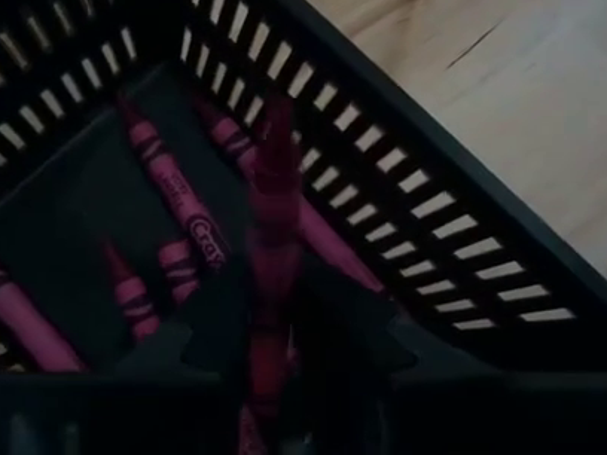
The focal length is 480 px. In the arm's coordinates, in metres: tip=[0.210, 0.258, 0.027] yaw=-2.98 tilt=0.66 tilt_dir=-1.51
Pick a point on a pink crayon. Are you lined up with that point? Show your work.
Pink crayon: at (176, 256)
Going straight down, the gripper lands at: (261, 290)
Offset right in the picture ~ -0.024 m
Offset up in the picture ~ 0.008 m
Picture right, in the arm's axes = (cos(yaw), sin(yaw)) = (cos(-2.98), sin(-2.98)) = (-0.987, -0.161)
Picture up, in the arm's axes = (-sin(yaw), cos(yaw)) = (0.161, -0.987)
Move = offset right * picture right + offset up * picture up = -0.024 * (-0.987, -0.161) + 0.008 * (0.161, -0.987) = (0.025, -0.004) m
Goal = tip + move = (0.210, 0.258) + (0.025, -0.004) = (0.235, 0.254) m
Distance to move = sqrt(0.025**2 + (-0.004)**2) = 0.025 m
Lined up (within 0.02 m)? 0.025 >= 0.02, so no
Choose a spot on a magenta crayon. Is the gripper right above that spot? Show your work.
Magenta crayon: at (40, 338)
Going straight down, the gripper lands at: (261, 290)
Offset right in the picture ~ -0.058 m
Offset up in the picture ~ -0.014 m
Picture right, in the arm's axes = (cos(yaw), sin(yaw)) = (cos(-2.98), sin(-2.98)) = (-0.987, -0.161)
Picture up, in the arm's axes = (-sin(yaw), cos(yaw)) = (0.161, -0.987)
Move = offset right * picture right + offset up * picture up = -0.058 * (-0.987, -0.161) + (-0.014) * (0.161, -0.987) = (0.055, 0.023) m
Goal = tip + move = (0.210, 0.258) + (0.055, 0.023) = (0.265, 0.281) m
Distance to move = sqrt(0.055**2 + 0.023**2) = 0.060 m
Lined up (within 0.02 m)? 0.060 >= 0.02, so no
